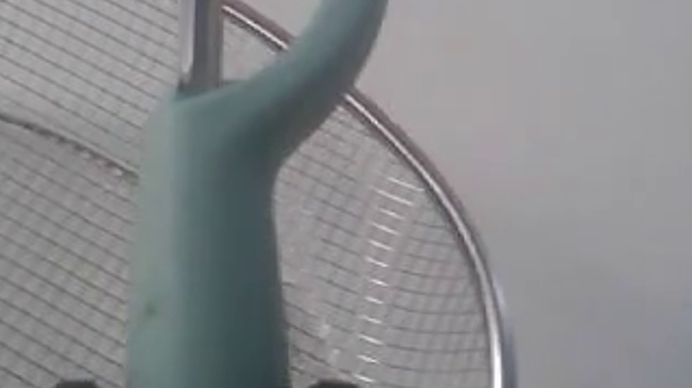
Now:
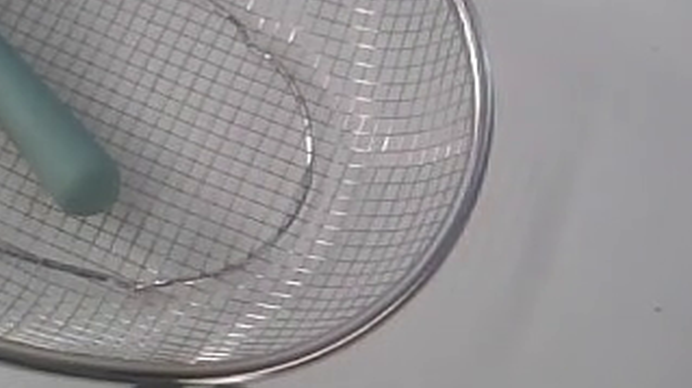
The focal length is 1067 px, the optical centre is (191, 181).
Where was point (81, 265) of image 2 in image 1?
out of view
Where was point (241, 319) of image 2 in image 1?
out of view
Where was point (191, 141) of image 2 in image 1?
out of view
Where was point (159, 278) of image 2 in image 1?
out of view
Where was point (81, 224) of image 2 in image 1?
out of view
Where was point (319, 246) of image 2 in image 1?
out of view
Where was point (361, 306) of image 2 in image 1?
out of view
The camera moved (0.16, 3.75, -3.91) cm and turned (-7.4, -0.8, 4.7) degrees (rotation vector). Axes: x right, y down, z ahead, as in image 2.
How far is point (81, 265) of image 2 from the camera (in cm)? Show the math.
In image 1: out of view, so can't triangulate
Depth by eye ≈ 36.6 cm
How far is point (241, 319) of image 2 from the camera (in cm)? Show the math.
In image 1: out of view, so can't triangulate
Depth by eye ≈ 35.1 cm
